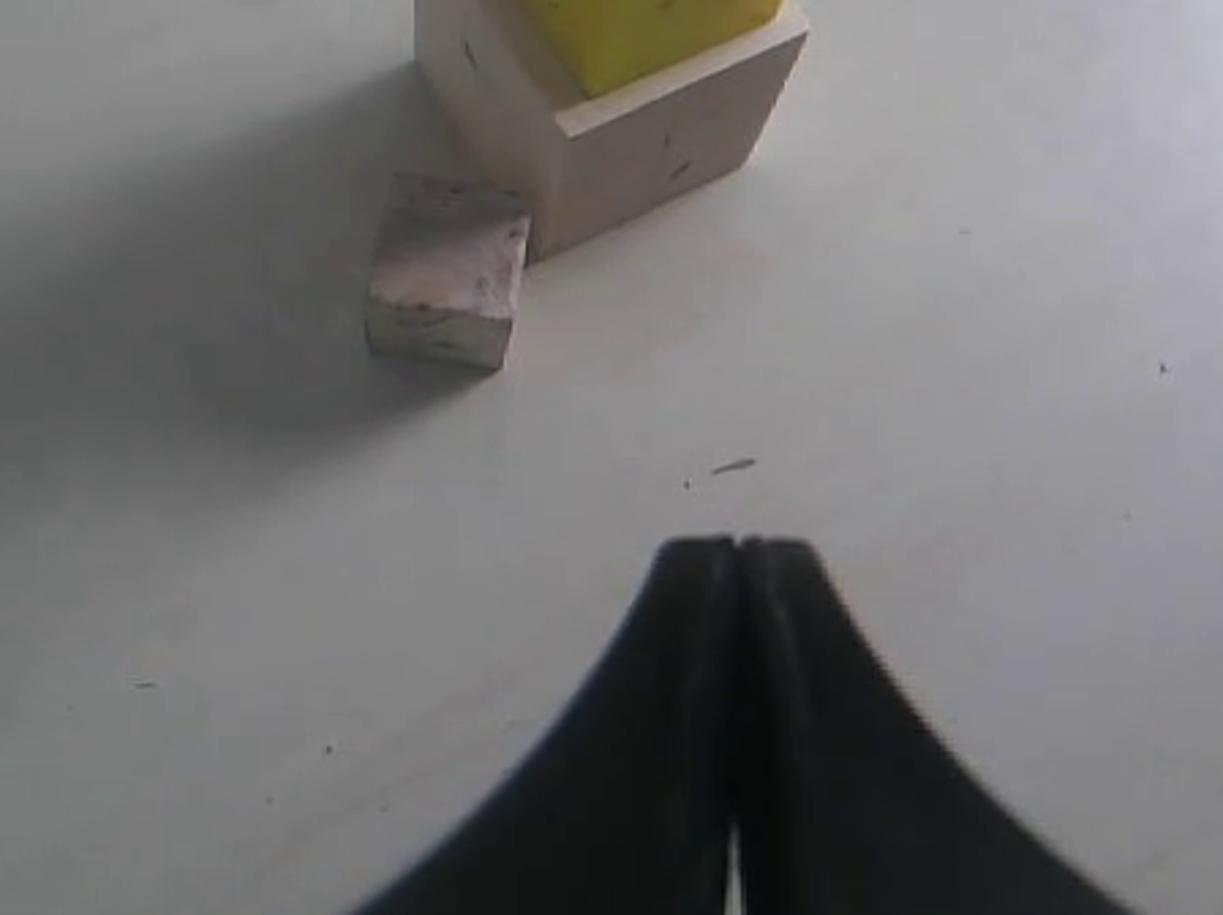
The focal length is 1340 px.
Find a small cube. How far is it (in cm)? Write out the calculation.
Pixel: (448, 262)
Edge pixels: (431, 361), (461, 184)
Apparent size = √((461 - 431)² + (361 - 184)²) = 180 px
Physical size ≈ 5.2 cm
Distance = focal length × physical size / apparent size = 1340 × 5.2 / 180 = 38.7 cm
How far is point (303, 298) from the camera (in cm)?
38.7
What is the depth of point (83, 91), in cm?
39.8
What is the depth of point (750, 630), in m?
0.098
